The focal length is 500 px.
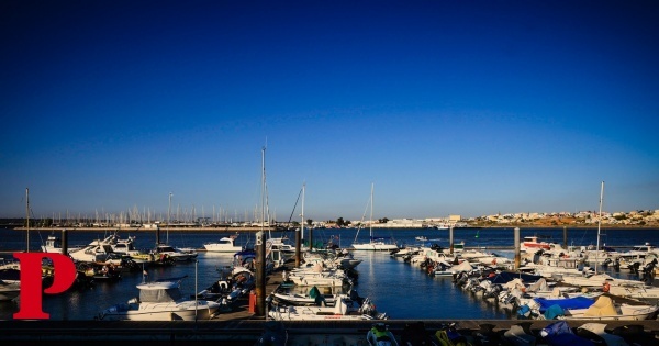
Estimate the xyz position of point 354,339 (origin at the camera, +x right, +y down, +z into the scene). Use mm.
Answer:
(793, 5359, 16000)

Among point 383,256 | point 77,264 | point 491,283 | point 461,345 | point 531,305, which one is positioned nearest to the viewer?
point 461,345

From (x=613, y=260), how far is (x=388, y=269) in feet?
87.3

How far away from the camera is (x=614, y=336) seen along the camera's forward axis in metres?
14.5

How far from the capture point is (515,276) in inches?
1480

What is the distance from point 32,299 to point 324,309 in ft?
43.5

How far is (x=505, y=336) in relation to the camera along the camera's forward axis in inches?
611

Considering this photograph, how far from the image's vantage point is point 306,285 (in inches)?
1512

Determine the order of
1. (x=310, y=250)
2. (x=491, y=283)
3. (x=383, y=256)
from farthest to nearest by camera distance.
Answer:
1. (x=383, y=256)
2. (x=310, y=250)
3. (x=491, y=283)

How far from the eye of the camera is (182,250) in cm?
7356

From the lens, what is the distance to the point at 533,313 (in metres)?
27.8

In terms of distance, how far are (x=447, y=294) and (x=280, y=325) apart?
2793 cm

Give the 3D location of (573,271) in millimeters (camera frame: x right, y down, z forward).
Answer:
(20929, 8466, 42688)

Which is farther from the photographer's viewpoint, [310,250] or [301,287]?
[310,250]

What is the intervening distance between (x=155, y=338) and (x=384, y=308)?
2071 cm

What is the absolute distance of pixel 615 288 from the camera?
1339 inches

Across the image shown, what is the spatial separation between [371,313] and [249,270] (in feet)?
63.2

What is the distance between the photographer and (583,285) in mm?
38375

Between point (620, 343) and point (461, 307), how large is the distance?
828 inches

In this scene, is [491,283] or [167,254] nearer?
[491,283]

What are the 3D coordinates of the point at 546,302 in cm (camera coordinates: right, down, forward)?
(1203, 719, 2764)

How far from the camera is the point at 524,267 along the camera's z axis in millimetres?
47844

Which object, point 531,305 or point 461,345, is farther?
point 531,305
